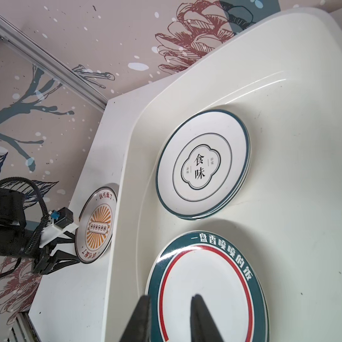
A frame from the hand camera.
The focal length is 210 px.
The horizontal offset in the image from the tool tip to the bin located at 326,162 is 189 mm to the right.
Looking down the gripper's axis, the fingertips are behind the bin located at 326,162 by 172 mm.
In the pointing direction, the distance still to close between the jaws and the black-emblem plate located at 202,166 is 264 mm.
